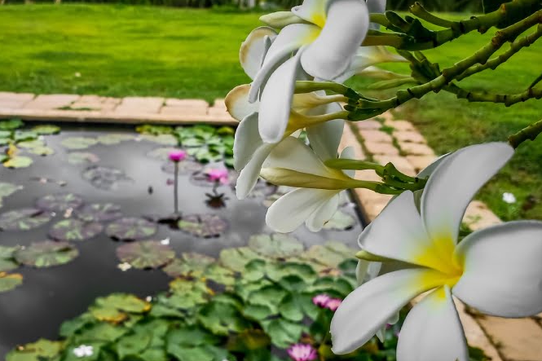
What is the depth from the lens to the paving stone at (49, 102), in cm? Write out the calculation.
Edges: (27, 103), (74, 101)
Actual size across the view ~ 29.7 cm
Size in the image = sqrt((74 - 27)**2 + (103 - 101)**2) = 47 px
Focal length ~ 580 px
Depth = focal length * actual size / size in the image = 580 * 29.7 / 47 = 366.5 cm
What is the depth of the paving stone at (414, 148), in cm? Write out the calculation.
Edges: (400, 147), (433, 150)
Actual size across the view ~ 17.3 cm
Size in the image = sqrt((433 - 400)**2 + (150 - 147)**2) = 33 px
Depth = focal length * actual size / size in the image = 580 * 17.3 / 33 = 304.1 cm
